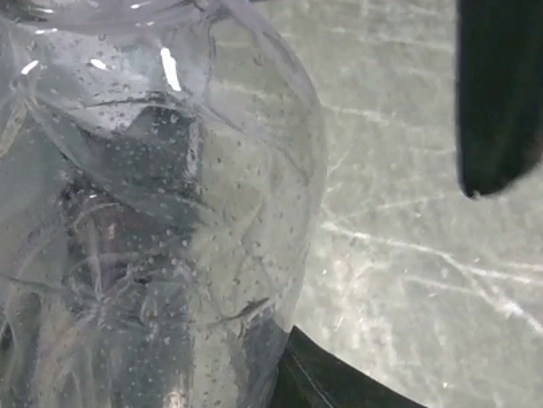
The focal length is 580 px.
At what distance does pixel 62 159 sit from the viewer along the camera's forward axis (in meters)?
0.067

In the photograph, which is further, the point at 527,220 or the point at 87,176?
the point at 527,220

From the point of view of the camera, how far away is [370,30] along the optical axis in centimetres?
67.8

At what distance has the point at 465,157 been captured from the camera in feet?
0.307

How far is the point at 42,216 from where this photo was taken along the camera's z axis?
68mm

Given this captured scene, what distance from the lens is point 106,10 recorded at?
0.069 m

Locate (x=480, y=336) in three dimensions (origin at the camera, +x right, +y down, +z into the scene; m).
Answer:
(0.164, 0.107, 0.497)

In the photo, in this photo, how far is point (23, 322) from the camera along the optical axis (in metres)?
0.072

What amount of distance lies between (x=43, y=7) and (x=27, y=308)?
0.038m

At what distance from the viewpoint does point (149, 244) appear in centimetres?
7.1

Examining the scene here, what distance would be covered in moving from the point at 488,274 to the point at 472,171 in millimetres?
460

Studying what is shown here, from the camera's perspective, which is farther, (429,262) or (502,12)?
(429,262)

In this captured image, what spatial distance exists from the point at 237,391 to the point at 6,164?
0.048m

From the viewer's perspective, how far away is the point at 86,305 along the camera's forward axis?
0.235 feet

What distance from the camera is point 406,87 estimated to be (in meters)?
0.632

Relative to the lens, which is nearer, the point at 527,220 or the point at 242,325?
the point at 242,325

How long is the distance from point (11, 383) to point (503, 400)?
463 mm

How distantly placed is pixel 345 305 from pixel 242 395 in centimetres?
43.8

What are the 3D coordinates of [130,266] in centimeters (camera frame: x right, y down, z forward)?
(-1.8, 0.8, 7.1)

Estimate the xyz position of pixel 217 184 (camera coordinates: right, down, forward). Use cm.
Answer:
(-0.7, -0.2, 7.4)
